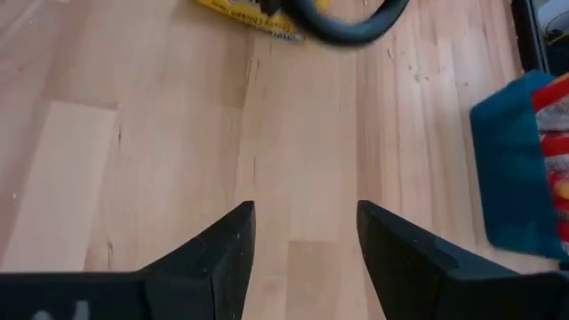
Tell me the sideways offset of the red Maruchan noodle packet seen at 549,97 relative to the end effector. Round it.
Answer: right by 9 inches
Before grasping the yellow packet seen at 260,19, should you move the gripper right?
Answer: no
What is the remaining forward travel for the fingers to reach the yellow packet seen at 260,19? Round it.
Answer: approximately 8 inches
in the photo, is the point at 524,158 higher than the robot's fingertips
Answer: yes
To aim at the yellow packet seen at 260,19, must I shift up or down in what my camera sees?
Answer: up
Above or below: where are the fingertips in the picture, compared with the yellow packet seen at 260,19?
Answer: below
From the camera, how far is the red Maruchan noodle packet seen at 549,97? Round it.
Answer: approximately 11 inches
